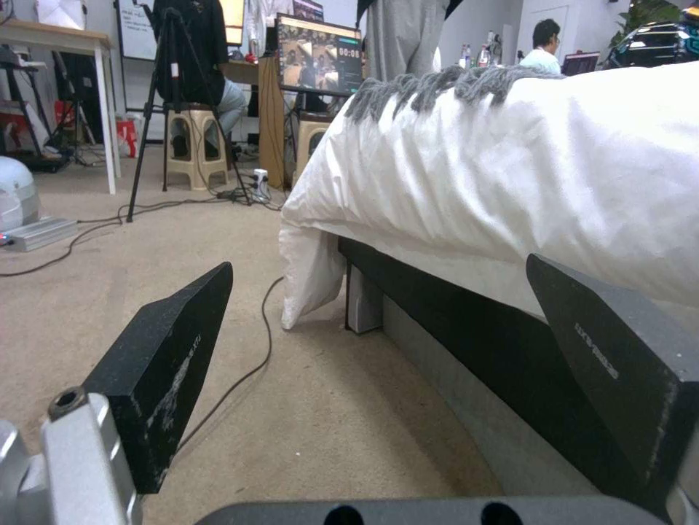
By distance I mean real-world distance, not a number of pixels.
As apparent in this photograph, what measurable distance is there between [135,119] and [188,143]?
1270mm

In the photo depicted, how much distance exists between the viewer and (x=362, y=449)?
727 millimetres

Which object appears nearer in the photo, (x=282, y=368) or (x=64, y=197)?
(x=282, y=368)

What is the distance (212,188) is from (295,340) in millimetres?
1680

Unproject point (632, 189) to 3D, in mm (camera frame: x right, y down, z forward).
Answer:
(268, -52, 334)

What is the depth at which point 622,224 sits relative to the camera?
1.115 ft

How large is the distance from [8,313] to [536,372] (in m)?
1.38

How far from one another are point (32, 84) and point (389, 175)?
3081mm

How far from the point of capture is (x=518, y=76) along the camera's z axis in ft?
1.58

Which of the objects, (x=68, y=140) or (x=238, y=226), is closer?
(x=238, y=226)

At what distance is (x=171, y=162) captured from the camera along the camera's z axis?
89.13 inches

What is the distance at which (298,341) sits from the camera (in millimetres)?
1031

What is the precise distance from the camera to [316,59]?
216.5cm

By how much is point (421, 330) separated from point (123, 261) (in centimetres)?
117.9

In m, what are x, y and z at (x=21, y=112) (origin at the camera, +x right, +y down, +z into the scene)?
(-2.216, -0.754, 2.337)

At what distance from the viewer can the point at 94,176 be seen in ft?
7.77

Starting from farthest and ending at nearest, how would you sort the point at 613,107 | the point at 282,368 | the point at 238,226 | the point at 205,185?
the point at 205,185 → the point at 238,226 → the point at 282,368 → the point at 613,107

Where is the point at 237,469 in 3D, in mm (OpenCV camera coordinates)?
(-217, 295, 667)

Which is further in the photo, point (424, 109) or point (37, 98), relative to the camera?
point (37, 98)

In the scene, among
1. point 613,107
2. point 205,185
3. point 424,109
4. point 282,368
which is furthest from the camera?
point 205,185

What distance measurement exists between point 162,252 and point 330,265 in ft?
2.77

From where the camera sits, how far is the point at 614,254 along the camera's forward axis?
34.8 centimetres

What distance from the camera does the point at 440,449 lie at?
737 mm
